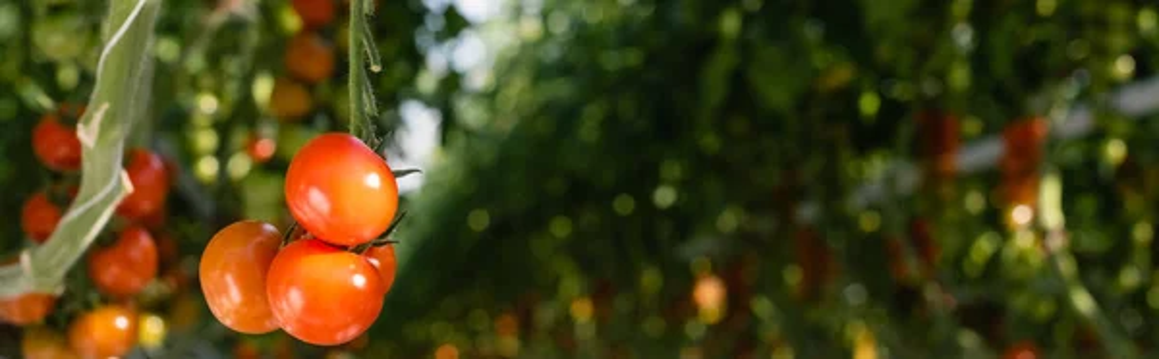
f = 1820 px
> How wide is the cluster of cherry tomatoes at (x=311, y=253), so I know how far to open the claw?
78 millimeters
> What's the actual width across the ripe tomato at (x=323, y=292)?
41 millimeters
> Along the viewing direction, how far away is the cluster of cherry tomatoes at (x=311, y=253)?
636 millimeters
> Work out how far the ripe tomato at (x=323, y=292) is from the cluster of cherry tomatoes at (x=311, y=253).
18 millimeters
